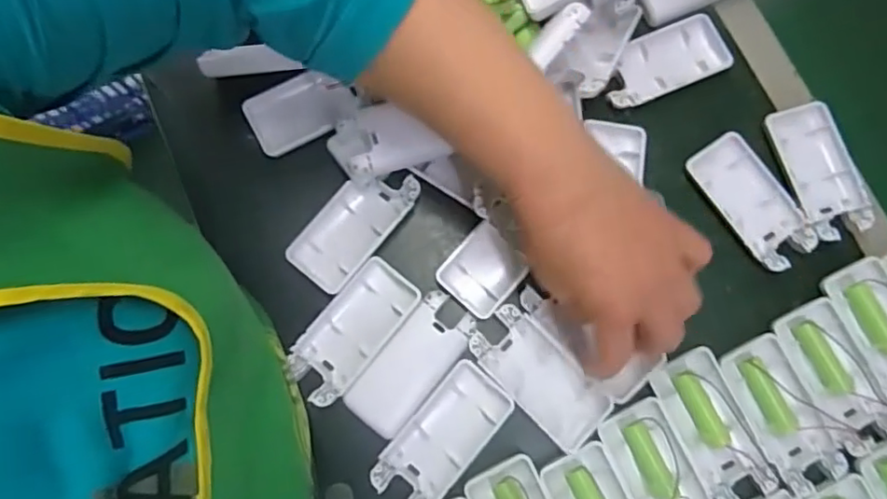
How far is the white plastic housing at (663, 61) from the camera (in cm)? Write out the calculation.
Edges: (607, 95), (727, 46)
Real span ~ 9.5 cm
Apparent span = sqrt((727 - 607)**2 + (95 - 46)**2) = 130 px
Focal length ~ 590 px
Depth = focal length * real span / apparent span = 590 * 9.5 / 130 = 43.1 cm
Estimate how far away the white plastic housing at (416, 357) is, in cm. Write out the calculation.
Edges: (460, 309), (364, 423)
Real span ~ 9.7 cm
Apparent span = sqrt((460 - 364)**2 + (423 - 309)**2) = 149 px
Depth = focal length * real span / apparent span = 590 * 9.7 / 149 = 38.4 cm
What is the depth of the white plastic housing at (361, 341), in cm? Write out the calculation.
Edges: (409, 282), (309, 398)
Real span ~ 10.0 cm
Apparent span = sqrt((409 - 309)**2 + (398 - 282)**2) = 153 px
Depth = focal length * real span / apparent span = 590 * 10.0 / 153 = 38.6 cm
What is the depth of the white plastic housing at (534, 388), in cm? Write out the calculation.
Edges: (476, 334), (585, 443)
Real span ~ 10.0 cm
Apparent span = sqrt((585 - 476)**2 + (443 - 334)**2) = 154 px
Depth = focal length * real span / apparent span = 590 * 10.0 / 154 = 38.3 cm
